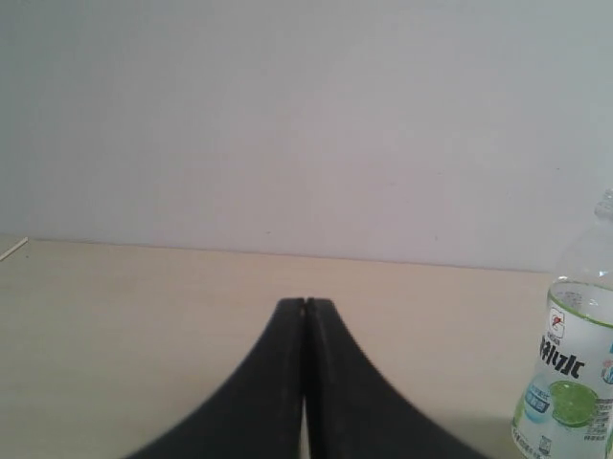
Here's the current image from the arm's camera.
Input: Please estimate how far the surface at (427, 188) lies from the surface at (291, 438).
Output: 644 mm.
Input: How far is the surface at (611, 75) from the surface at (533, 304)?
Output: 317 mm.
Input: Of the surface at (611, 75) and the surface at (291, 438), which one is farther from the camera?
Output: The surface at (611, 75).
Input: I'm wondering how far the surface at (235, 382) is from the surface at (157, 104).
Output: 605 mm.
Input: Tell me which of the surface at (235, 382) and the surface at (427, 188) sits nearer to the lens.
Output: The surface at (235, 382).
